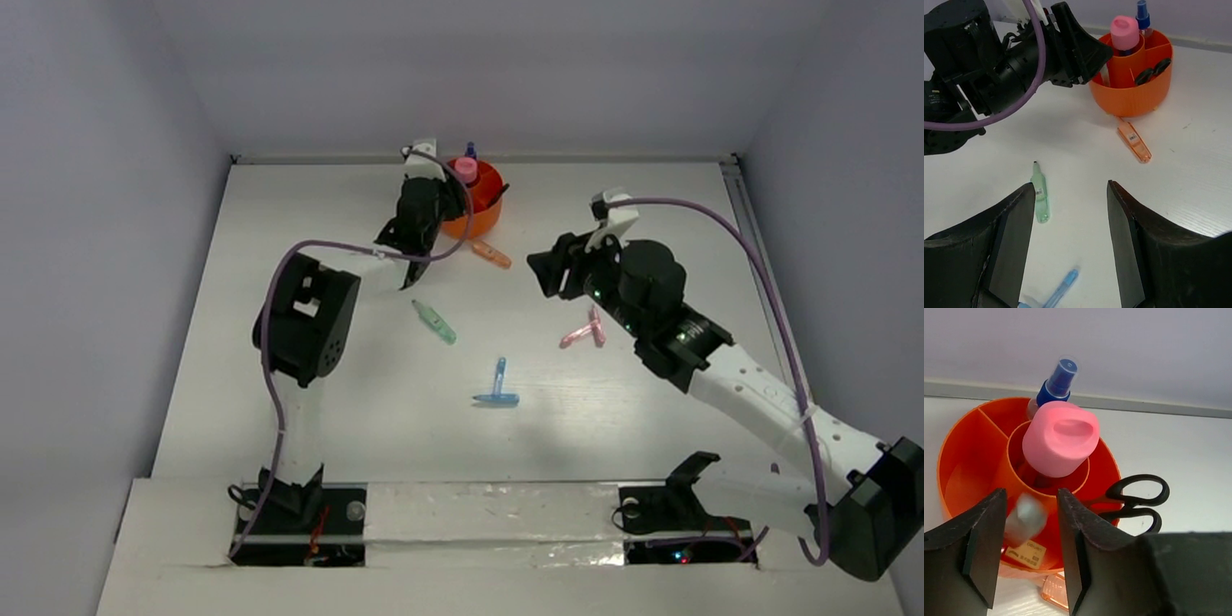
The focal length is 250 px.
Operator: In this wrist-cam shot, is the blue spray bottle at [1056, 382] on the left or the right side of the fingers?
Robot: right
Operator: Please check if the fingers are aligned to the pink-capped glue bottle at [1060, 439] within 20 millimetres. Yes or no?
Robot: no
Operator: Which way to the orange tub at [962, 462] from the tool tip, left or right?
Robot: left
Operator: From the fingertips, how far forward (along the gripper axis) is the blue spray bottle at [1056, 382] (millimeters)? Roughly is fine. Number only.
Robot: 70
